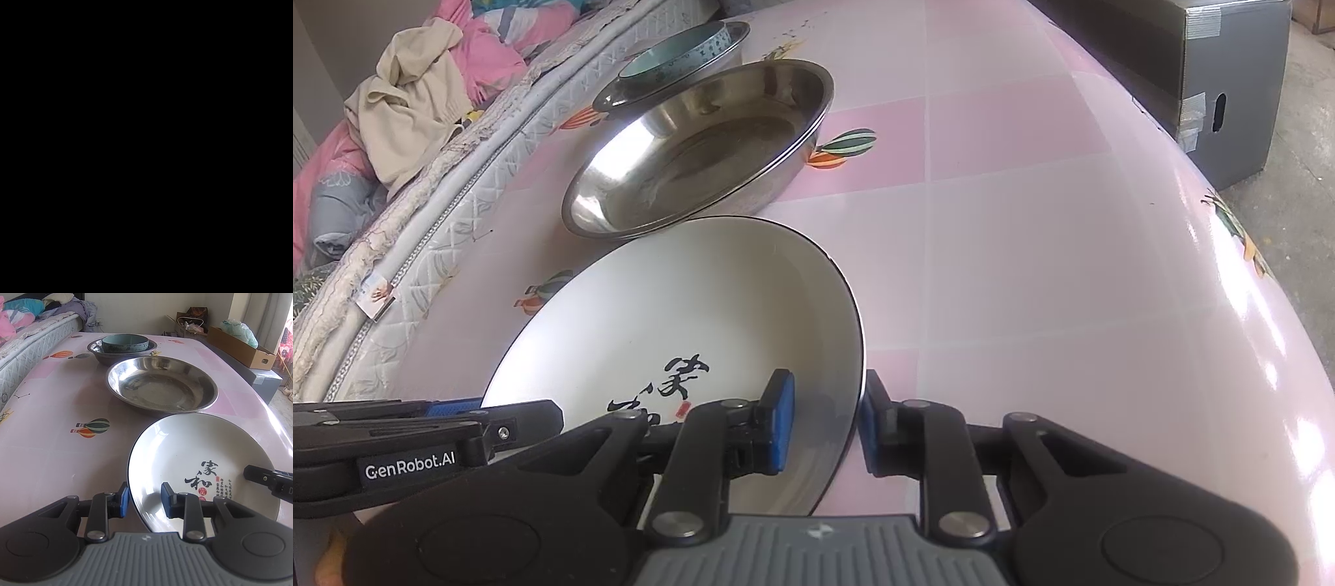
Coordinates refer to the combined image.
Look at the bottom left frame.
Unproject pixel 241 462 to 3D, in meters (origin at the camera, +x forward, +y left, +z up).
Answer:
(0.190, -0.123, -0.029)

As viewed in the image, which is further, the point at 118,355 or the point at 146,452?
the point at 118,355

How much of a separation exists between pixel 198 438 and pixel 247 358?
2.655 ft

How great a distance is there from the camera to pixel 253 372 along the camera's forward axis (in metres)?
0.689

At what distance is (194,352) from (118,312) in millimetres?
1540

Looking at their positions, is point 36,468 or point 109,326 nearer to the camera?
point 36,468

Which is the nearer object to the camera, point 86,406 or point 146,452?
point 146,452

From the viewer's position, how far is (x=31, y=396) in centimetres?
27.4

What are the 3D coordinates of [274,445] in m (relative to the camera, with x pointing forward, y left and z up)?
(0.247, -0.240, -0.008)

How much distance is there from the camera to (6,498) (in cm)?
14.5

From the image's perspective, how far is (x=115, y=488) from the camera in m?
0.178

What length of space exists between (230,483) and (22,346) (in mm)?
928

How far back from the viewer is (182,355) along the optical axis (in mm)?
459

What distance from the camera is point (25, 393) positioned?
28.1 centimetres

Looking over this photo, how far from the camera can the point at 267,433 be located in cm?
26.4

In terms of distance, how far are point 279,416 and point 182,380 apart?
1468mm

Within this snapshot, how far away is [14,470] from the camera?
172 millimetres
